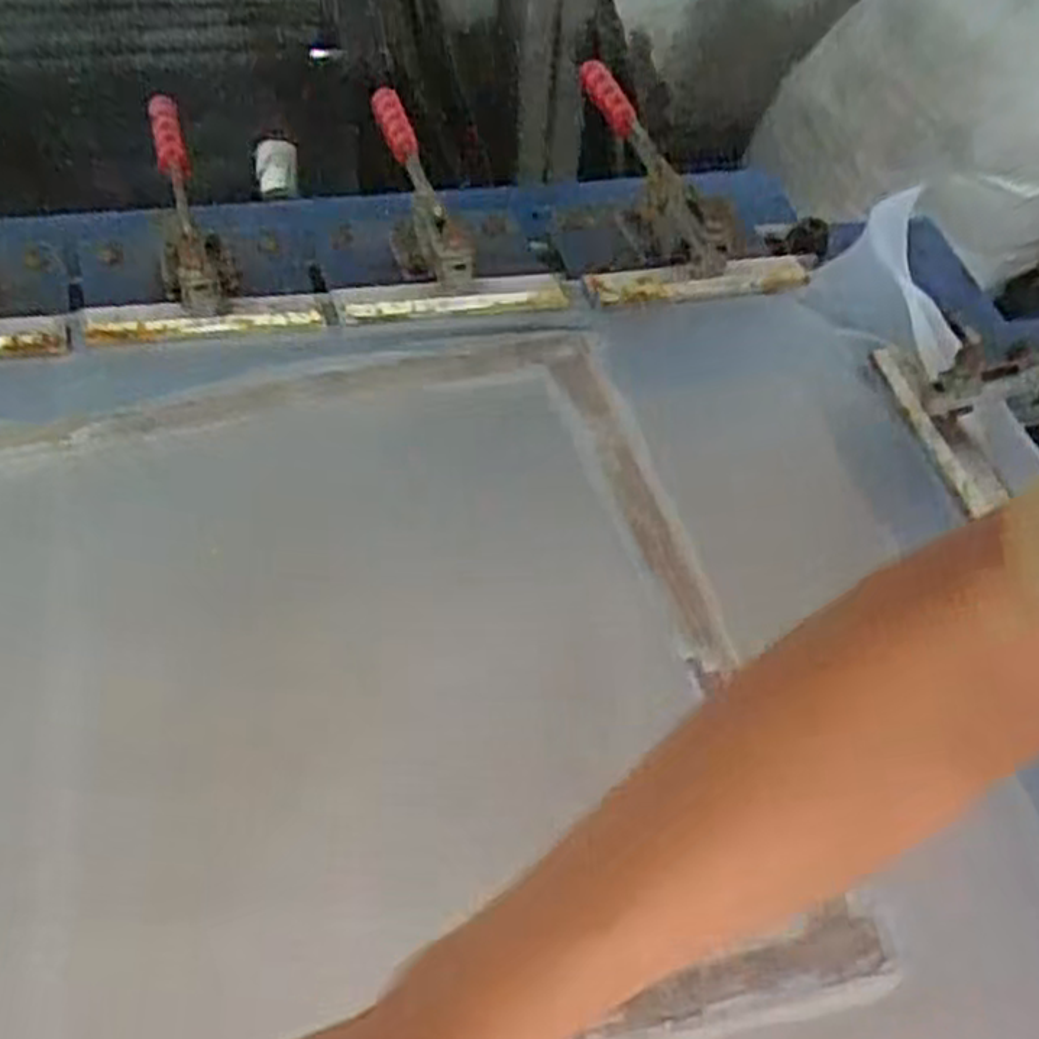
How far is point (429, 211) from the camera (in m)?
0.680
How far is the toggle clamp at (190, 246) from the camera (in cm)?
69.2
